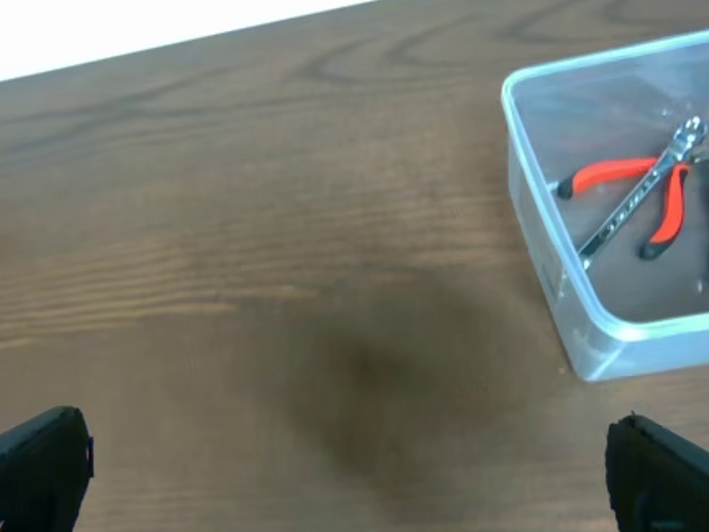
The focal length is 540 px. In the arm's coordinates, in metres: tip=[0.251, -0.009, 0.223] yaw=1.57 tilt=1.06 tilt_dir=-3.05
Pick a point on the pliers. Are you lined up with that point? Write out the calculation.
Pliers: at (614, 169)
Where the gripper would land if lowered straight down: below the image
Error right in the image ≈ 0.160 m
Error up in the image ≈ 0.242 m
Image right, in the arm's axes = (cos(yaw), sin(yaw)) = (cos(1.57), sin(1.57)) = (0.001, 1.000)
Image up, in the arm's axes = (-sin(yaw), cos(yaw)) = (-1.000, 0.001)
Move = error right * image right + error up * image up = 0.160 * (0.001, 1.000) + 0.242 * (-1.000, 0.001) = (-0.242, 0.160) m
New position = tip + move = (0.251, -0.009) + (-0.242, 0.160) = (0.009, 0.151) m
Distance to move = sqrt((-0.242)^2 + 0.160^2) = 0.290 m
Lined up (within 0.02 m)? 0.290 >= 0.02, so no
